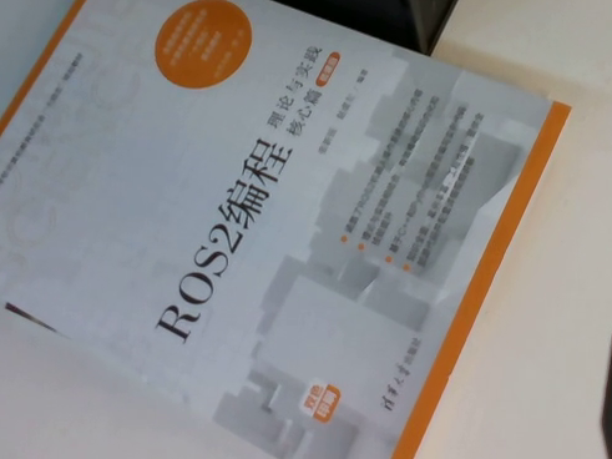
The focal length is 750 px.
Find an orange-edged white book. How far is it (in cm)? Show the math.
Location: (279, 222)
Endpoints: (157, 387), (322, 20)
Size in the image = √((322 - 157)² + (387 - 20)²) = 402 px
Actual size ≈ 18.9 cm
Depth = focal length × actual size / size in the image = 750 × 18.9 / 402 = 35.3 cm
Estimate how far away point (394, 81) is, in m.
0.36
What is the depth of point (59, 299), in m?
0.35
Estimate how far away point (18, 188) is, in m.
0.38
